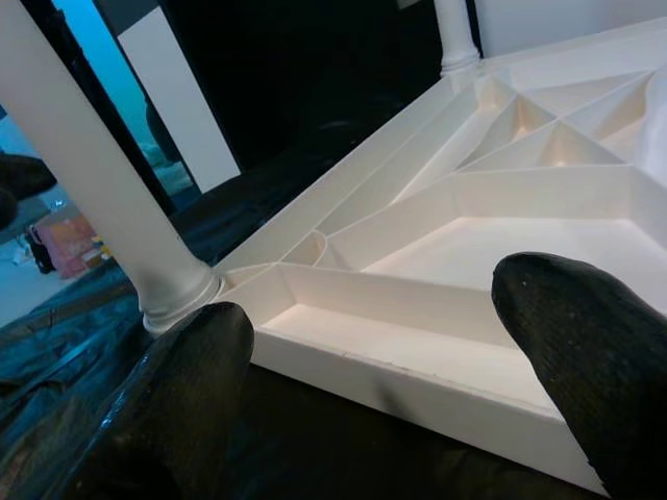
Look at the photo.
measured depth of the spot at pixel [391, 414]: 18.4 cm
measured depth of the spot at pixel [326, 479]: 17.2 cm
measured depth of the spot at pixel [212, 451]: 7.5 cm
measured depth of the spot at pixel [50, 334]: 40.4 cm
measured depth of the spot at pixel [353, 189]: 32.3 cm
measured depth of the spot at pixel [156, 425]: 6.1 cm
